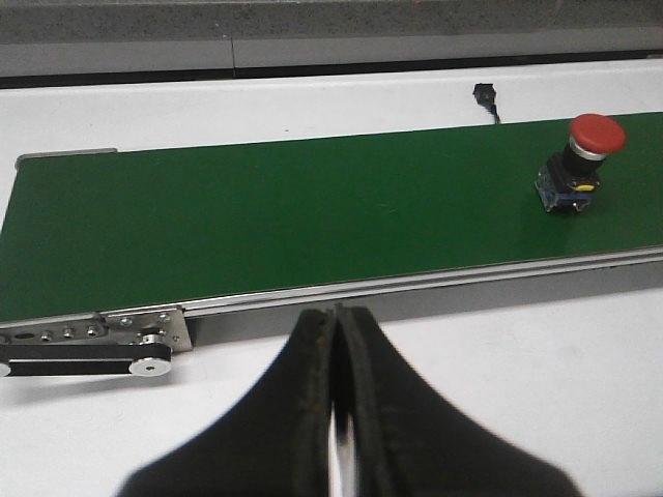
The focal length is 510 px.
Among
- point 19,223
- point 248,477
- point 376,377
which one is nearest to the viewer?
point 248,477

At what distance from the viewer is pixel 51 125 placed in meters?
0.53

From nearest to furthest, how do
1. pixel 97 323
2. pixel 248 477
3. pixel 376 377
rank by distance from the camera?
1. pixel 248 477
2. pixel 376 377
3. pixel 97 323

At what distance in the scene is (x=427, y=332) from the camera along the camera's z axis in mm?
416

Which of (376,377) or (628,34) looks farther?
(628,34)

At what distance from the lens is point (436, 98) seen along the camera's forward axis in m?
0.60

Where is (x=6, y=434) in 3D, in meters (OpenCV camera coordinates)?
(-0.223, 0.143, 0.350)

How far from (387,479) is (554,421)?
1.213 ft

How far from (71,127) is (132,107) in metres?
0.06

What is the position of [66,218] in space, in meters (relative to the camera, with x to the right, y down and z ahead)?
(-0.197, -0.005, 0.379)

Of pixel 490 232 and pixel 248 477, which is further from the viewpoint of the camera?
pixel 490 232

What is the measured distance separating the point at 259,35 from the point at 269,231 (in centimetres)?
27.6

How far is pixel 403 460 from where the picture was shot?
0.06 metres

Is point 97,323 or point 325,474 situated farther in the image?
point 97,323

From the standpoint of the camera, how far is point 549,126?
47.2 centimetres

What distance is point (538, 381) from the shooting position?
39.6cm

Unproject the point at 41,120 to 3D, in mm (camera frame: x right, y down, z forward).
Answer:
(-302, -109, 533)

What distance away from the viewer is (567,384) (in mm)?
396

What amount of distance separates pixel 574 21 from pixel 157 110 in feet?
1.60

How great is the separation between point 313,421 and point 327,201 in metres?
0.34

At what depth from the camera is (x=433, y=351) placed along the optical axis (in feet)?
1.33

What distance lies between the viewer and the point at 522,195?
0.42 m

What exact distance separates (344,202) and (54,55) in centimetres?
37.3
